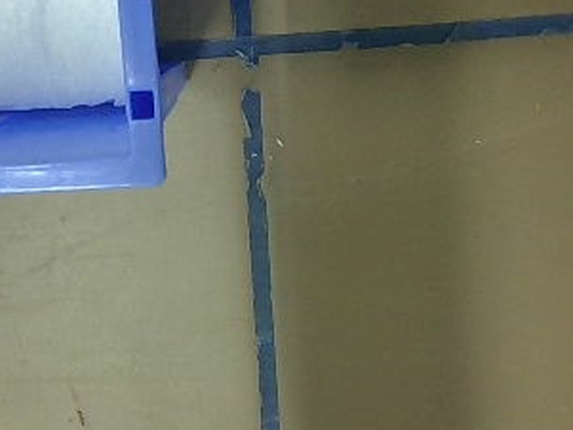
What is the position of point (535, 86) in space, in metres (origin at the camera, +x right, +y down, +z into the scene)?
(0.127, -0.066, 0.454)

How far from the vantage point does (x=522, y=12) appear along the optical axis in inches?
17.51

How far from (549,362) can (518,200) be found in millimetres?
92

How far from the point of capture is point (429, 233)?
0.471m

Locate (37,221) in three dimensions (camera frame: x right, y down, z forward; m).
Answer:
(-0.131, 0.004, 0.459)

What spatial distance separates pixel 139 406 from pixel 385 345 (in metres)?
0.137

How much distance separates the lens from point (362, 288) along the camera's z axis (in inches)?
18.75

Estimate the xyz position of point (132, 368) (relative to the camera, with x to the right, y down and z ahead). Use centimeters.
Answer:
(-8.4, 8.3, 48.1)

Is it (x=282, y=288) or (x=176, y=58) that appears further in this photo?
(x=282, y=288)

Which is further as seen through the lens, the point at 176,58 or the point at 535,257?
the point at 535,257

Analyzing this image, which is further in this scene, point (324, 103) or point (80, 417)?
point (80, 417)

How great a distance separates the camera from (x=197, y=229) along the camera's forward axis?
1.523ft

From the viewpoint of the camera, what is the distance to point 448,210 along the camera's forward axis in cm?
46.8

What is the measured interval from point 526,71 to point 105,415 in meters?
0.289

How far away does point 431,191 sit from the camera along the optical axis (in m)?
0.465

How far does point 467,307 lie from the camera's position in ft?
1.580

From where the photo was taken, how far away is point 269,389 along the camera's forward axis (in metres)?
0.488

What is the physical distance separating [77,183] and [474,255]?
0.239 m

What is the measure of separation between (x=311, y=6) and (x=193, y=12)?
0.059m

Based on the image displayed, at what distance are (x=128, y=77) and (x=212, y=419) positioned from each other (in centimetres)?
24.3

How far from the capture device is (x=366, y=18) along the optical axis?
442mm
